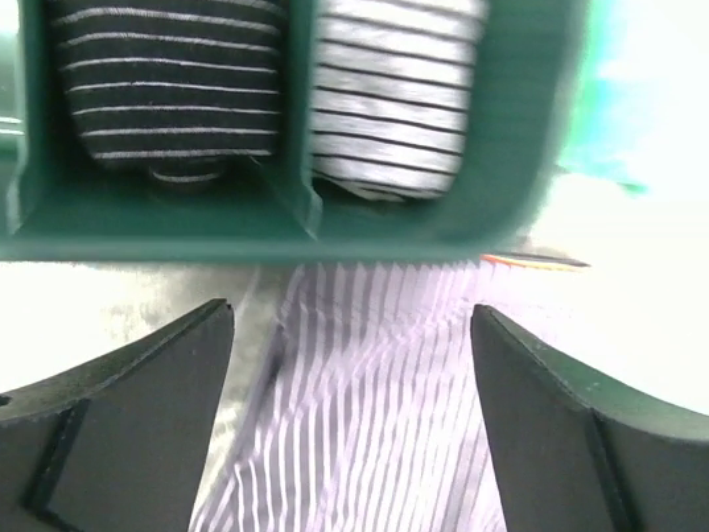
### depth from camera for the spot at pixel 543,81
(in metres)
0.13 metres

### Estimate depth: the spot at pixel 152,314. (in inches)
8 inches

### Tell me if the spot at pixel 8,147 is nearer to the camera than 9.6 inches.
Yes

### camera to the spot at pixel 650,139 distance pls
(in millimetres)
198 millimetres

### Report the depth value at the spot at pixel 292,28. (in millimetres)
130 millimetres

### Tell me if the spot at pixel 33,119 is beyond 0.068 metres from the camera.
Yes

